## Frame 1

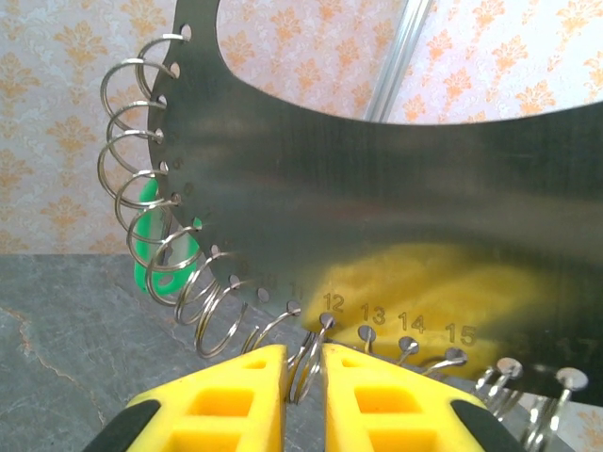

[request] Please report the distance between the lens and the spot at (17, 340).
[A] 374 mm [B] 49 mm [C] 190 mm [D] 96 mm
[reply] A
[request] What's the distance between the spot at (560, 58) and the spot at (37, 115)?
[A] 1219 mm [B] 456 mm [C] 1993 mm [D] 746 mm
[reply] D
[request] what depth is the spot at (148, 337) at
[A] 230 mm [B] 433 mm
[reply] B
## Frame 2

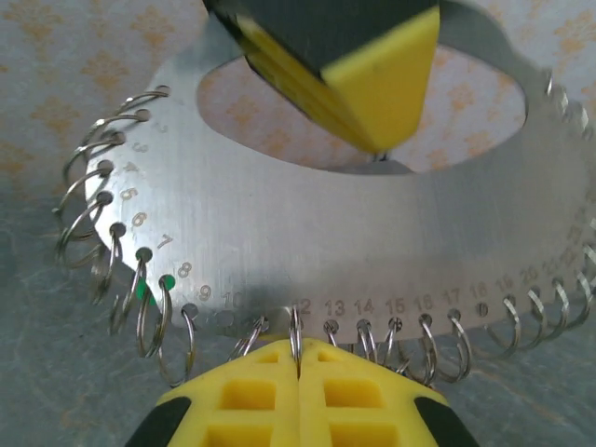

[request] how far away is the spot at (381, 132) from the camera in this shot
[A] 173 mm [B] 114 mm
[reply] B
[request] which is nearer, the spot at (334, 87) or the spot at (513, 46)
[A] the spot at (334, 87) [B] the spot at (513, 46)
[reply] A
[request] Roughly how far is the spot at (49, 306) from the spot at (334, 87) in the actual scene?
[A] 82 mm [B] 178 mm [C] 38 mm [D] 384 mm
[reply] D
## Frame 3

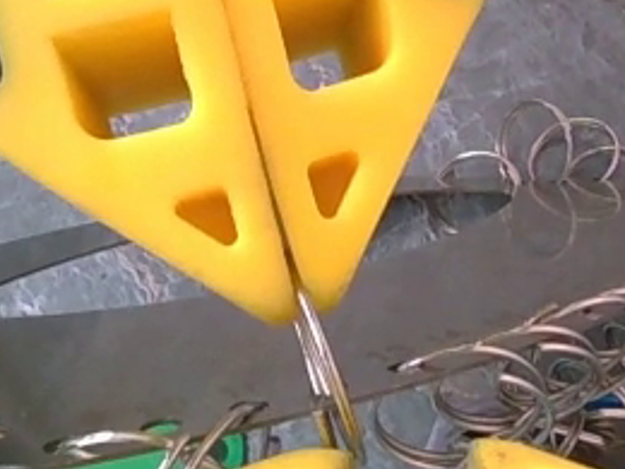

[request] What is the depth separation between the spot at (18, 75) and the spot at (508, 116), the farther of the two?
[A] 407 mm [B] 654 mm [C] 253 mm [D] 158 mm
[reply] D
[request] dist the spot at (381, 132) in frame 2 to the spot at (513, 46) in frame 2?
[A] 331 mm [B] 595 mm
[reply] B
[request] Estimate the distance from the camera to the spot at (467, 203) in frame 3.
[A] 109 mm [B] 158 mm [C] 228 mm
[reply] C
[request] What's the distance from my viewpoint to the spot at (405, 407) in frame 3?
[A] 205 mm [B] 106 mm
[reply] A
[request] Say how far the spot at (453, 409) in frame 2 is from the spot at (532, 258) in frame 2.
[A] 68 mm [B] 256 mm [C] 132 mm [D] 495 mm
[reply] B
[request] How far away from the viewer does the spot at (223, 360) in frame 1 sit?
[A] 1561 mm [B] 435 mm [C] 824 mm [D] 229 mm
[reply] B
